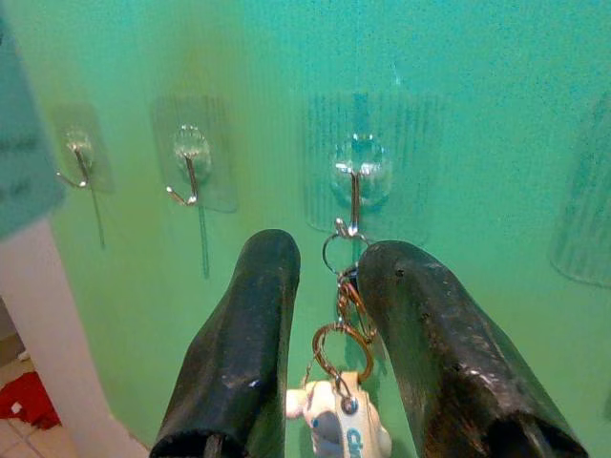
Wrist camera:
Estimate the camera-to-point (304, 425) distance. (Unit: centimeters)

21.3cm

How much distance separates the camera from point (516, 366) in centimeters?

6.1cm

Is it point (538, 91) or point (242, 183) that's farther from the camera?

point (242, 183)

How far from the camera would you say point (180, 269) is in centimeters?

22.6cm

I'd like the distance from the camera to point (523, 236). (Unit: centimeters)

11.6cm

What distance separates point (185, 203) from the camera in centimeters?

20.1cm

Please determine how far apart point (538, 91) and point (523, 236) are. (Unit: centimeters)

4.2cm

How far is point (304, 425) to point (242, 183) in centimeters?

14.0cm

